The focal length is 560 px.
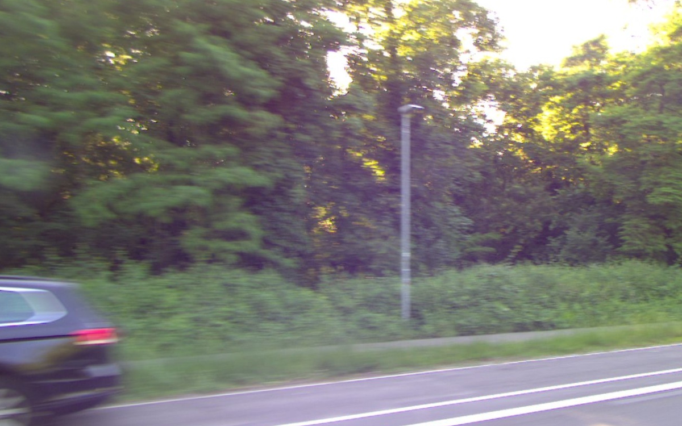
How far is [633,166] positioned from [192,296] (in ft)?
58.3

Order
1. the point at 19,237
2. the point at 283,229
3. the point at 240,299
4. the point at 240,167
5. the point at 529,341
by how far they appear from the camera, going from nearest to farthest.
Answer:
the point at 529,341 < the point at 240,299 < the point at 240,167 < the point at 283,229 < the point at 19,237

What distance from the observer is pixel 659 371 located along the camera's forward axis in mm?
7530

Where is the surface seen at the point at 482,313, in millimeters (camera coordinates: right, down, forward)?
(3647, 2507, 14101)

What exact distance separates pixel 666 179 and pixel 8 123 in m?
20.2

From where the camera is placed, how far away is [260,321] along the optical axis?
12.0 meters

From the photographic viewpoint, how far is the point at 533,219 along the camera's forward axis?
85.9 ft

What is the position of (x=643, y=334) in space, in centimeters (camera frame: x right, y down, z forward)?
(660, 254, 1154)

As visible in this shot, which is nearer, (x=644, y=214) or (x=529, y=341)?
(x=529, y=341)

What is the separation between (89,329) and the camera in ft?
17.4

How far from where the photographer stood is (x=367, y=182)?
18.9 m

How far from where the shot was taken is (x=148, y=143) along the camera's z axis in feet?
47.1

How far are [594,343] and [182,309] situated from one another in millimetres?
8401

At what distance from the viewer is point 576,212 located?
2584cm

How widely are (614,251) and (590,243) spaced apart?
2438mm

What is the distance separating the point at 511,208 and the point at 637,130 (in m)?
10.2

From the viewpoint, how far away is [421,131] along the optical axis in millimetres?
18082

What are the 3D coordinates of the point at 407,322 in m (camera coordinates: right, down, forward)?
(1.63, 2.57, 13.42)

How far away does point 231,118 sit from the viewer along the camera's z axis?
58.1 feet

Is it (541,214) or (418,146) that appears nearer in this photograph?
(418,146)

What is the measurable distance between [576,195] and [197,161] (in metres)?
20.1

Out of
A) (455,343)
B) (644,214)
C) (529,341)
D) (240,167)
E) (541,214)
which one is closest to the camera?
(455,343)

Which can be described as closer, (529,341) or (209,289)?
(529,341)
